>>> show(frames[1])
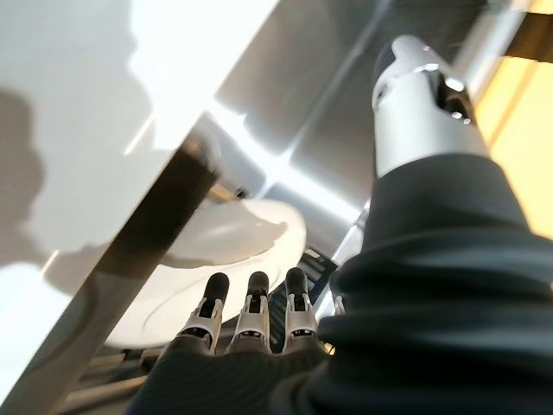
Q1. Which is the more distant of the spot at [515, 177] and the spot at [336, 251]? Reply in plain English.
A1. The spot at [515, 177] is deeper.

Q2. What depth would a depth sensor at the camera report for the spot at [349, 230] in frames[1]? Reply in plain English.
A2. I'd say 411 mm.

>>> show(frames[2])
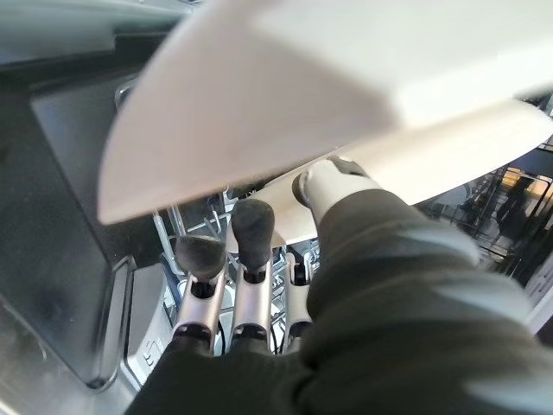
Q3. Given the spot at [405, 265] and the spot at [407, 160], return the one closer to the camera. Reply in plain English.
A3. The nearer one is the spot at [405, 265].

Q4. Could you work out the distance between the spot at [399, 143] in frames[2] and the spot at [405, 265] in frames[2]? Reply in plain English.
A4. That's roughly 103 mm.

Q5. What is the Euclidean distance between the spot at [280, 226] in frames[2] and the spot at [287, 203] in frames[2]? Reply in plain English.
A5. My estimate is 12 mm.

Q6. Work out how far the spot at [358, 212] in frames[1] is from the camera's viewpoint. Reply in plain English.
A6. Estimated at 417 mm.

